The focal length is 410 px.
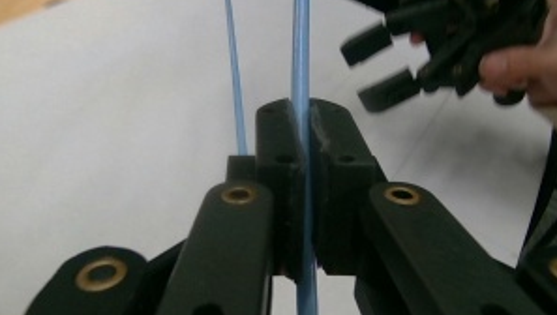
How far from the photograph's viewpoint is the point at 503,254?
1.003ft

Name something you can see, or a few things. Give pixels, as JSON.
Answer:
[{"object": "wire", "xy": [301, 87]}]

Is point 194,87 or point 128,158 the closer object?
point 128,158

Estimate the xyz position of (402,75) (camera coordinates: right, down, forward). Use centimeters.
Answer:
(8.6, -5.7, 28.8)

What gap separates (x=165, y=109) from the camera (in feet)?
1.16

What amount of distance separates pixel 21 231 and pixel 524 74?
346mm

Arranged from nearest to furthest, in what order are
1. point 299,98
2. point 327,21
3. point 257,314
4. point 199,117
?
point 257,314, point 299,98, point 199,117, point 327,21

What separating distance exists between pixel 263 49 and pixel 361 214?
1.226 ft

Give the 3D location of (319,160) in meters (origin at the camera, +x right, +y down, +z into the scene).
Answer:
(0.009, 0.001, 0.093)

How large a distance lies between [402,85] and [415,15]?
0.07 m

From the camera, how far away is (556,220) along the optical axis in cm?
108.6

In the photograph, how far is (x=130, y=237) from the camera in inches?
10.55

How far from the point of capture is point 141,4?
1.501 ft

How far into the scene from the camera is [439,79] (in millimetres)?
281

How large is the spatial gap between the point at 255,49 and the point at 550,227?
1.04 meters

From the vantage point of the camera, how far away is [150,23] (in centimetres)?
43.5

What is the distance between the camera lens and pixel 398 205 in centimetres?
7.7

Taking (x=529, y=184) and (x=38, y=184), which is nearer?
(x=38, y=184)
